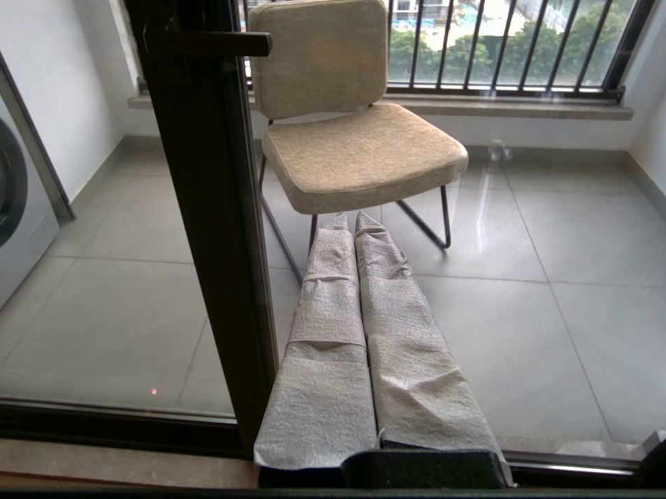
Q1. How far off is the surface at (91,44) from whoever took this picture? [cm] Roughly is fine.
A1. It's about 192 cm away.

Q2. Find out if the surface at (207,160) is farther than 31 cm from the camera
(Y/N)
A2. Y

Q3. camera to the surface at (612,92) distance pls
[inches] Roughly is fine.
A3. Approximately 81 in.

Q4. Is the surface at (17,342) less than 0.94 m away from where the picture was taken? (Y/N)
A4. N

